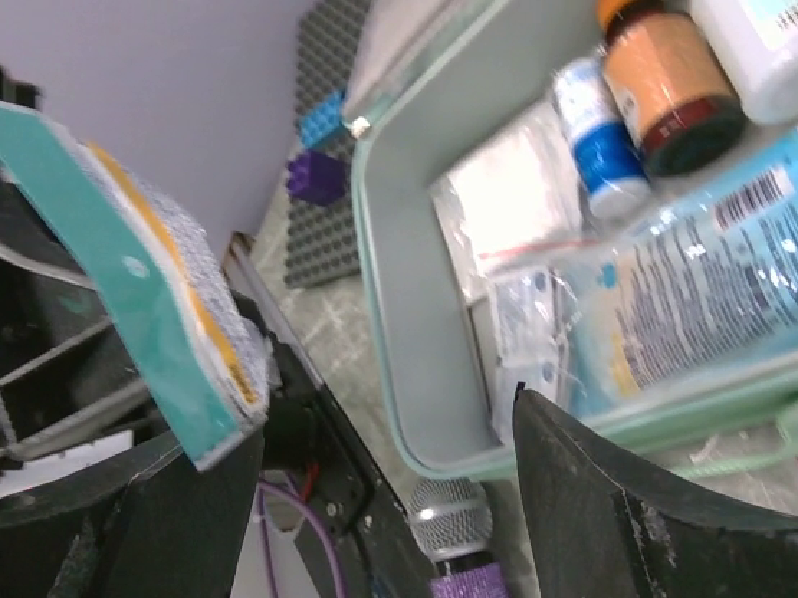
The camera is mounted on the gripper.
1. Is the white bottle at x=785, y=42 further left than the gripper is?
no
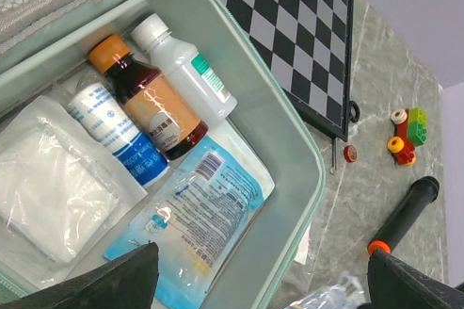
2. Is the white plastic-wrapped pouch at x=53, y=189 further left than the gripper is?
yes
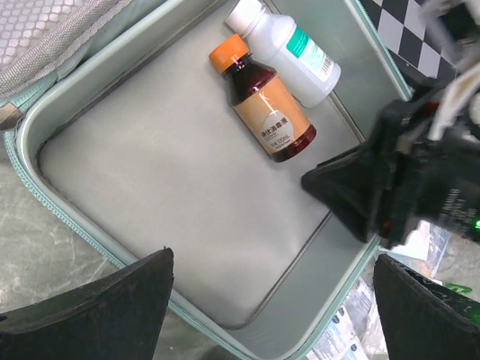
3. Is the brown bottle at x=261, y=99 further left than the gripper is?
yes
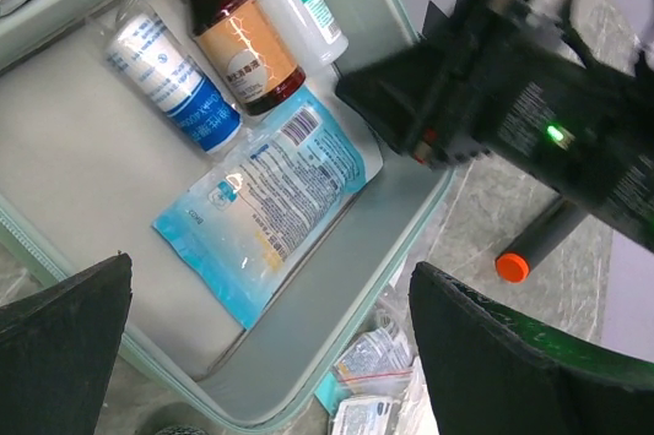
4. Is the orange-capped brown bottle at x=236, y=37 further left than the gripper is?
yes
